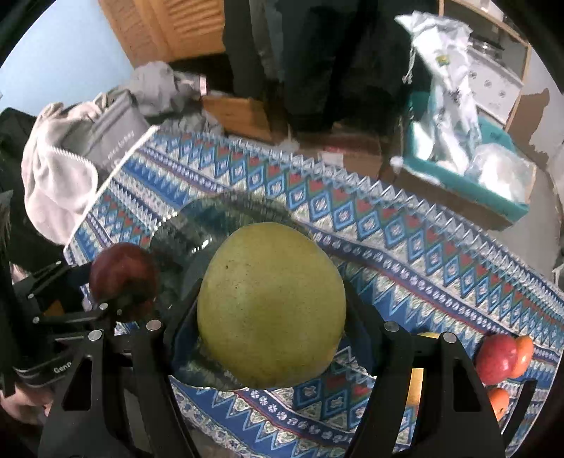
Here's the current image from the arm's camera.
Q1. What's the z-distance of point [222, 338] from the camera? (in inches) Answer in JSON.
A1. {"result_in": 3.0}

Q2. What's the range from the camera to point [197, 295]? (in inches) Answer in JSON.
A2. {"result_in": 3.8}

Q3. How far off is point [162, 98] from whoever took this picture? (in inches) Answer in JSON.
A3. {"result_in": 23.4}

